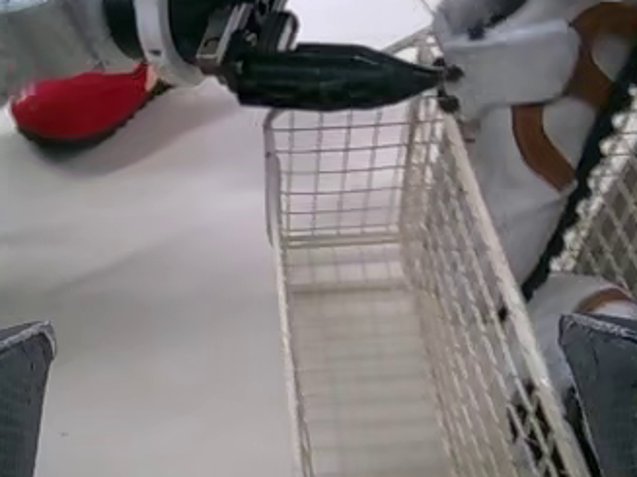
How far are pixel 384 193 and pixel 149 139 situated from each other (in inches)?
6.47

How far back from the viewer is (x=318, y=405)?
0.36 metres

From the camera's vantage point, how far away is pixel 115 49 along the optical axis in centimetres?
32.9

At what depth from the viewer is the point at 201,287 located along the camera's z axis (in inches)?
16.13

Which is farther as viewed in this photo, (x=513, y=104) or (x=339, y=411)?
(x=339, y=411)

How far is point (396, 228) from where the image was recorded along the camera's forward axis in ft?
1.37

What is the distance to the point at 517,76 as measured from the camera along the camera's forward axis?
255 mm

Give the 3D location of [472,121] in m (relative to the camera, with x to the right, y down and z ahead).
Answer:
(0.052, -0.039, 0.268)

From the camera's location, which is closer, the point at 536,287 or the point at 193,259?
the point at 536,287

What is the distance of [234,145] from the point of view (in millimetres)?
494

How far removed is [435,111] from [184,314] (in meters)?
0.17

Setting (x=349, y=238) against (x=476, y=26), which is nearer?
(x=476, y=26)

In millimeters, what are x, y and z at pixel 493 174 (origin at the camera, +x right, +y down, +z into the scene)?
(60, -22, 272)

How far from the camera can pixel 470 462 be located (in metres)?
0.34

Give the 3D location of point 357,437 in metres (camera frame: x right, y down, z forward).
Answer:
(0.018, 0.092, 0.348)

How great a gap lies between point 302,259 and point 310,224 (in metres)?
0.02

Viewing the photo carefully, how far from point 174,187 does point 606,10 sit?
0.28m

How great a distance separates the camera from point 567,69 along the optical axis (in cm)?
25.4

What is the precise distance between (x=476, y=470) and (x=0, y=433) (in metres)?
0.28

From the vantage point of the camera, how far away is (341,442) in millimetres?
345

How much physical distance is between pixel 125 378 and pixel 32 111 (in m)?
0.20
